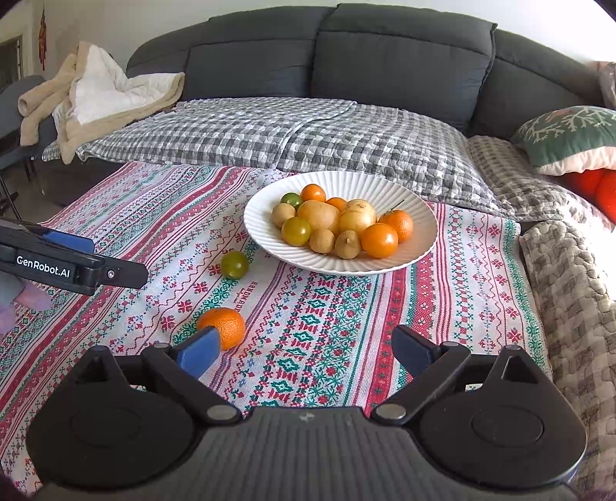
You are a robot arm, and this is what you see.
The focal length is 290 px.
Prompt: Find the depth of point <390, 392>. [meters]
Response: 0.183 m

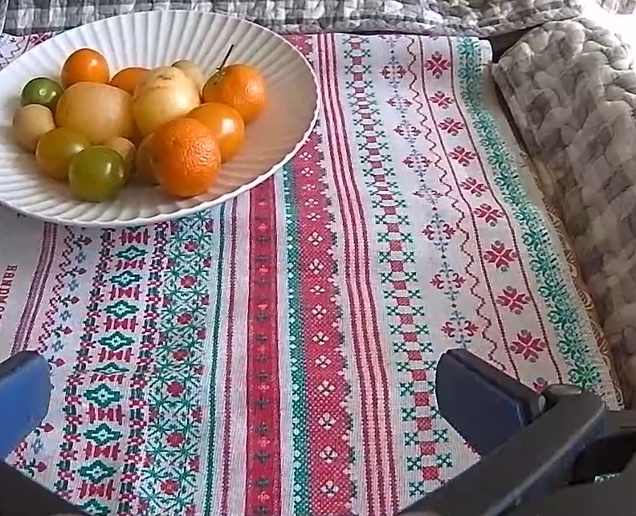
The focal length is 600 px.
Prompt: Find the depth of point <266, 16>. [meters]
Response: 0.424 m

